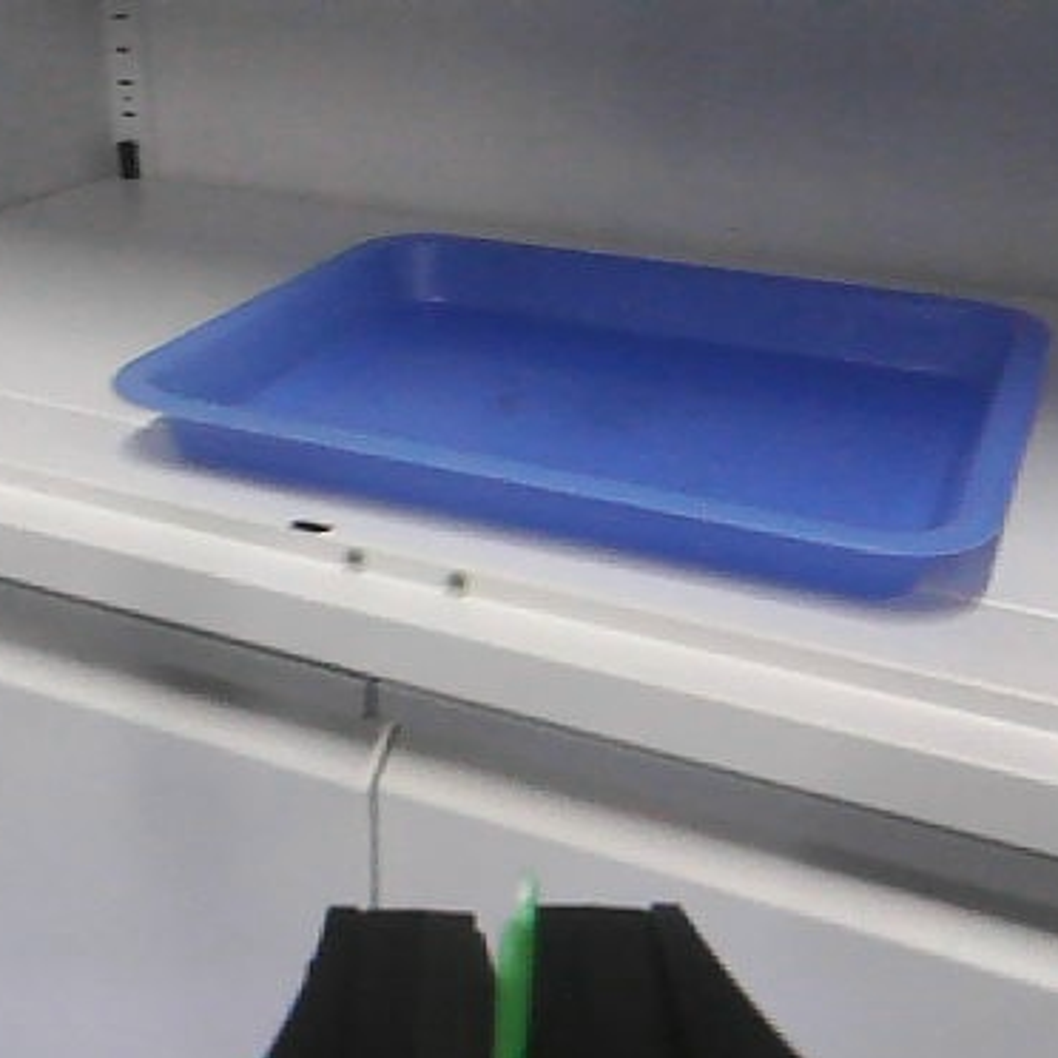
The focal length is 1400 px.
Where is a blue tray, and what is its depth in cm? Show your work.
Pixel: (777, 428)
Endpoints: (171, 342), (1019, 463)
Size in pixels = sqrt((1019 - 171)^2 + (463 - 342)^2) = 857 px
True size ≈ 32.9 cm
Distance = focal length * true size / size in pixels = 1400 * 32.9 / 857 = 53.7 cm
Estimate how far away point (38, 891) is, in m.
0.59
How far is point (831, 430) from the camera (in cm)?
57.2
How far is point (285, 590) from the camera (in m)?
0.47
